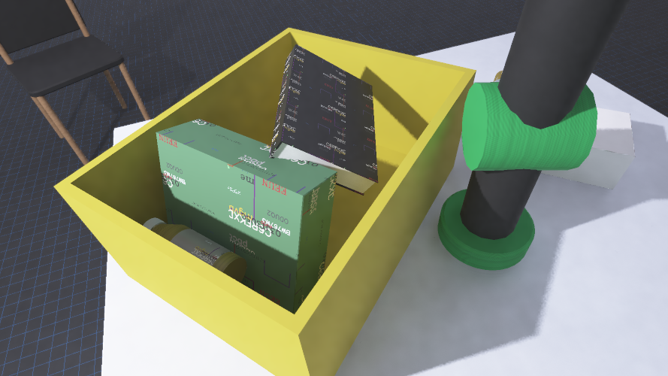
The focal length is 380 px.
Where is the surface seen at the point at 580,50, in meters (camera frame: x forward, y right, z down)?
(0.290, 0.185, -0.104)

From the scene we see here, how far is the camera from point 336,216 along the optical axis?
0.555 meters

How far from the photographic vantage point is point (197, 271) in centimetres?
30.7

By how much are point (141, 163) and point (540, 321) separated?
1.623ft

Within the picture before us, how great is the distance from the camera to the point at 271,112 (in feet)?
2.081

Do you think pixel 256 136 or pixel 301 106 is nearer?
pixel 301 106

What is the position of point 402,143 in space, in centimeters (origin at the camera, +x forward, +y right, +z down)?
(62.9, 11.1, -7.3)

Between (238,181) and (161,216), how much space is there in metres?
0.185

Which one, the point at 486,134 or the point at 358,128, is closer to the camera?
the point at 486,134

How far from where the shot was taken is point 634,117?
681 millimetres

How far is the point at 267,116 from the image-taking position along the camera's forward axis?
0.628 m

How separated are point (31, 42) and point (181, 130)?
6.899 ft

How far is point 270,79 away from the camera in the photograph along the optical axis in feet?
1.973

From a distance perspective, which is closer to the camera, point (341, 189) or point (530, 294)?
point (530, 294)

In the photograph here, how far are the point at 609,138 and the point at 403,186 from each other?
37.1 cm

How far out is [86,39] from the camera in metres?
2.045

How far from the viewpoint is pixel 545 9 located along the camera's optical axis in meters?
0.283
